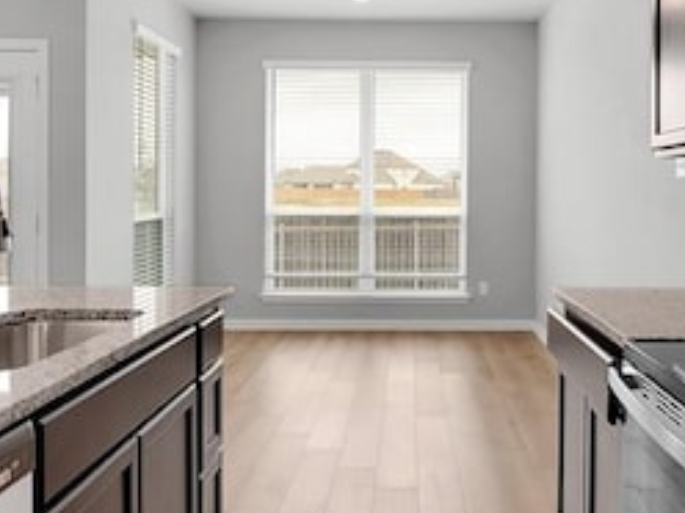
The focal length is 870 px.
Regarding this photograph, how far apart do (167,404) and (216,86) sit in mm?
5615

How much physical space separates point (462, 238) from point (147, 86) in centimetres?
286

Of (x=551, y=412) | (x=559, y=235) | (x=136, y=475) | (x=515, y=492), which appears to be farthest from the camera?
(x=559, y=235)

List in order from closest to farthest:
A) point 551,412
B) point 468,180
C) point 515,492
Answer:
point 515,492 < point 551,412 < point 468,180

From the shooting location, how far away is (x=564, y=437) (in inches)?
109

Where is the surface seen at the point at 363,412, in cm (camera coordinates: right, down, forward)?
(13, 84, 479)

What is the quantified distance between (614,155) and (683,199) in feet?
3.92

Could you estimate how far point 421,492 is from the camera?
353 centimetres

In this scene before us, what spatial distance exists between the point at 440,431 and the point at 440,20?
410 centimetres

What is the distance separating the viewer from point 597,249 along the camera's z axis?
5046mm

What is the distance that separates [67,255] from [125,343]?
3419 millimetres

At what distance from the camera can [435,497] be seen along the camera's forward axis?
11.4 feet

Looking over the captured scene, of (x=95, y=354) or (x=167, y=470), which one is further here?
(x=167, y=470)

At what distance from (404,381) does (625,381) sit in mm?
3695

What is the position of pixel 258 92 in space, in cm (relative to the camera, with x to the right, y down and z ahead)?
(-70, -141, 750)

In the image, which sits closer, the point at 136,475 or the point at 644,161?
the point at 136,475

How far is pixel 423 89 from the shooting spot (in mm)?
7387

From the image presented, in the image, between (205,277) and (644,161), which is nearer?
(644,161)

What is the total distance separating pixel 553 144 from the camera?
21.3ft

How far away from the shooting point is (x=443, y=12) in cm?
698

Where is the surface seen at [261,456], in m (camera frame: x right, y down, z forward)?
(-0.36, 0.90, 4.07)

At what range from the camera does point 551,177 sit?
261 inches

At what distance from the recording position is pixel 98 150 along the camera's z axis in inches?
207
